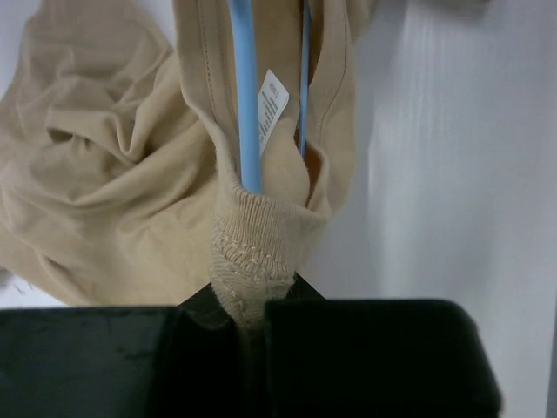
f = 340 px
<question>ok so point (184,175) and point (23,109), which one is further away from the camera in this shot
[A] point (23,109)
[B] point (184,175)</question>
<answer>A</answer>
<question>What's the straight distance from point (23,109) over to point (184,175)?
[A] 61 mm
[B] 106 mm
[C] 35 mm
[D] 184 mm</question>
<answer>D</answer>
<question>For my depth test, please say which of point (428,317) and point (126,190) is the farther object.
[A] point (428,317)
[B] point (126,190)</question>
<answer>B</answer>
<question>How far is point (525,242) from me, looking through this camera?
[A] 47 mm
[B] 78 mm
[C] 132 mm
[D] 221 mm</question>
<answer>D</answer>
<question>Give the depth of point (443,225) relative to the camera.
[A] 342 mm
[B] 722 mm
[C] 497 mm
[D] 235 mm</question>
<answer>D</answer>
<question>Give the depth of point (401,219) relative to the camera.
[A] 243 mm
[B] 113 mm
[C] 52 mm
[D] 523 mm</question>
<answer>A</answer>
